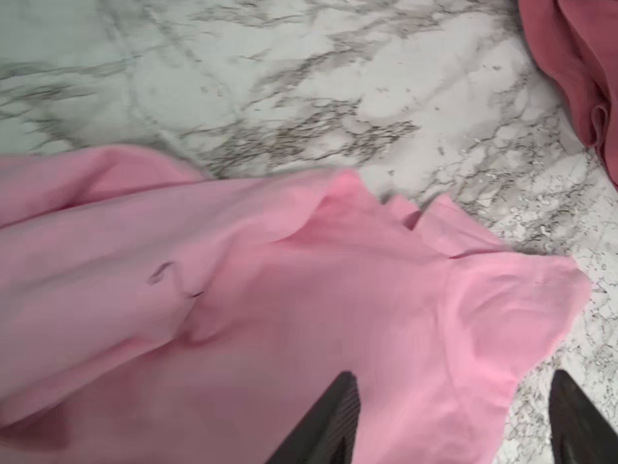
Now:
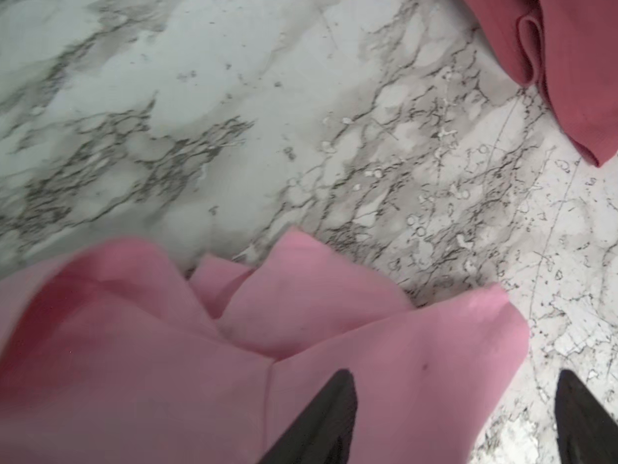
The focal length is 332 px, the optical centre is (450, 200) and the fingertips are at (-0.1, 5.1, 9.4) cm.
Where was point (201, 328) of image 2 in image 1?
[406, 233]
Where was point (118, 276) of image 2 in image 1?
[341, 194]
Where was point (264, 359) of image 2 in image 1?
[443, 258]
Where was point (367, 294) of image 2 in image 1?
[491, 244]
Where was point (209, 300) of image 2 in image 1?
[399, 220]
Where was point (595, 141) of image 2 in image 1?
out of view
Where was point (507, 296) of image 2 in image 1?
[576, 265]
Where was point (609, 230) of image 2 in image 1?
out of view
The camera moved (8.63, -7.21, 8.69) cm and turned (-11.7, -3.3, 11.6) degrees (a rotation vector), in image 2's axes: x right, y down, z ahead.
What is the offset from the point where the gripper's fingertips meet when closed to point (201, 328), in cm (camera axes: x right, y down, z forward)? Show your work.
Match in image 1: (406, 233)
Lens distortion: small
Corrected for the turn = (406, 233) rotated by (11.7, 3.3, -11.6) degrees = (426, 172)
Disparity in x = 426 - 201 = 225 px
Pixels from centre = 426 - 450 = -24 px
Depth = (focal length * move right - pixels from centre * move ahead) / disparity = (332 * 8.63 - (-24) * 8.69) / 225 = (2865.16 - (-208.56)) / 225 = 3073.72 / 225 = 13.7 cm
Right of the camera ≈ -10.3 cm
Down from the camera ≈ 4.9 cm
From the fingertips = (right, down, depth) - fingertips = (-10.3, 4.9, 13.7) - (-0.1, 5.1, 9.4) = (-10.2, -0.2, 4.3) cm
Would closing now pinch that exact spot? no
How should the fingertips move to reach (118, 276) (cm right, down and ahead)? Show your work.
Match in image 1: (341, 194)
Lens distortion: small
Corrected for the turn = (341, 194) rotated by (11.7, 3.3, -11.6) degrees = (354, 147)
Disparity in x = 354 - 118 = 236 px
Pixels from centre = 354 - 450 = -96 px
Depth = (focal length * move right - pixels from centre * move ahead) / disparity = (332 * 8.63 - (-96) * 8.69) / 236 = (2865.16 - (-834.24)) / 236 = 3699.4 / 236 = 15.7 cm
Right of the camera ≈ -15.8 cm
Down from the camera ≈ 3.4 cm
From the fingertips = (right, down, depth) - fingertips = (-15.8, 3.4, 15.7) - (-0.1, 5.1, 9.4) = (-15.7, -1.7, 6.3) cm
Would closing now pinch that exact spot? no
